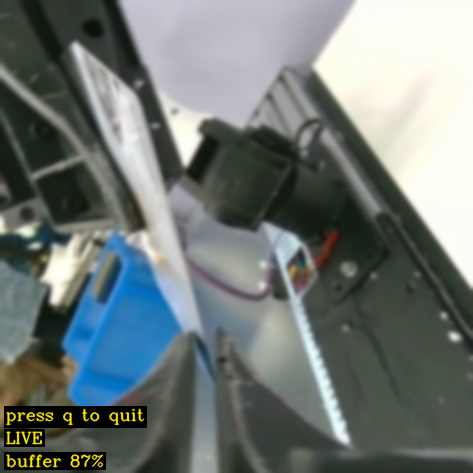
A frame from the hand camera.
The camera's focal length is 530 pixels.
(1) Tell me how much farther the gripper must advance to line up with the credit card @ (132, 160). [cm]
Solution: 3.9 cm
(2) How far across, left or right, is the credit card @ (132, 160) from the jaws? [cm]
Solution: left 2.1 cm
